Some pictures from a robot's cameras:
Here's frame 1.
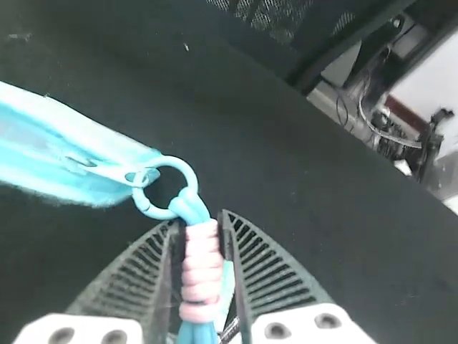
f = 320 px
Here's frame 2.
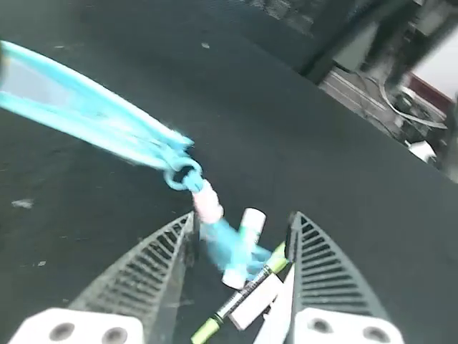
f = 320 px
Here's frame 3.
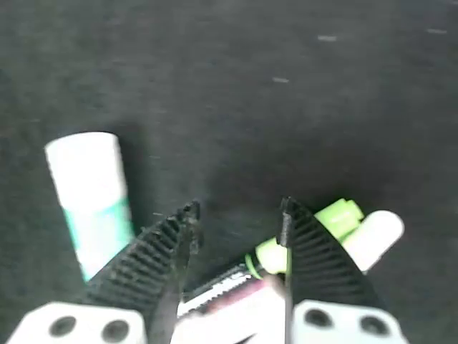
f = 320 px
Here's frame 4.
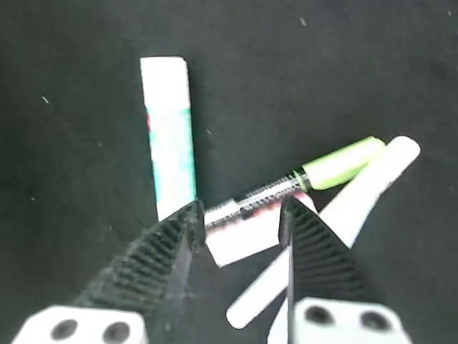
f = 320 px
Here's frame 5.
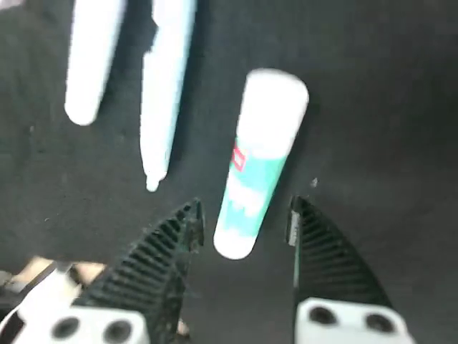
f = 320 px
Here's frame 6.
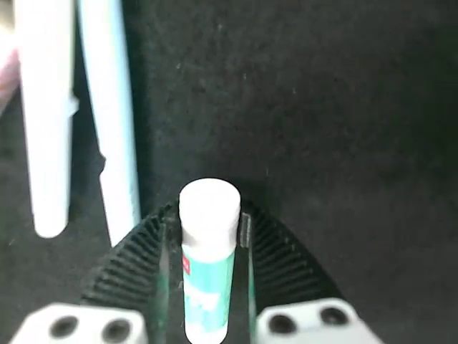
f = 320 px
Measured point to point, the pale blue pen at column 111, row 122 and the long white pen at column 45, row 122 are 2 centimetres apart.
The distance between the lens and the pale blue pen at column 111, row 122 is 11 centimetres.
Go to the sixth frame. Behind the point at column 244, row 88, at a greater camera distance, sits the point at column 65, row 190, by 3 centimetres.
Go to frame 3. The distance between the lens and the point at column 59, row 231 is 14 centimetres.
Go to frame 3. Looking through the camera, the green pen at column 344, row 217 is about 12 centimetres away.
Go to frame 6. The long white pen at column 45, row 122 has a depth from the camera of 11 centimetres.
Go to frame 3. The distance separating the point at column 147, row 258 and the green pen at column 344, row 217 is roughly 7 centimetres.
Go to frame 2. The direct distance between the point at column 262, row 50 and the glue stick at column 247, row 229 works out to 27 centimetres.
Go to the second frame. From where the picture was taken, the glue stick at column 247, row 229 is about 34 centimetres away.
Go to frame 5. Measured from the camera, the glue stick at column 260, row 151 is 12 centimetres away.
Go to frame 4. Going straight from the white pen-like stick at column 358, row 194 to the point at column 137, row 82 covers 12 centimetres.
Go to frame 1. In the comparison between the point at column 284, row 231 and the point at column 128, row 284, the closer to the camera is the point at column 128, row 284.
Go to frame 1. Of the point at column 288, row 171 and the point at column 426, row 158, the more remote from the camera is the point at column 426, row 158.
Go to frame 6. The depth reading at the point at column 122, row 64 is 10 centimetres.
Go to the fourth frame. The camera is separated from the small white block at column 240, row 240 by 18 centimetres.
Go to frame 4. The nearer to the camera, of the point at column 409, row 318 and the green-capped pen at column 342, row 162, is the green-capped pen at column 342, row 162.
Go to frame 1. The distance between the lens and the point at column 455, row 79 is 120 centimetres.
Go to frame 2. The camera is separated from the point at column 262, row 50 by 47 centimetres.
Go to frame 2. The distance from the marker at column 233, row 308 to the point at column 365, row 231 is 18 centimetres.
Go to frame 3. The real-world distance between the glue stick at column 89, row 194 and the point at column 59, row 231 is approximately 4 centimetres.
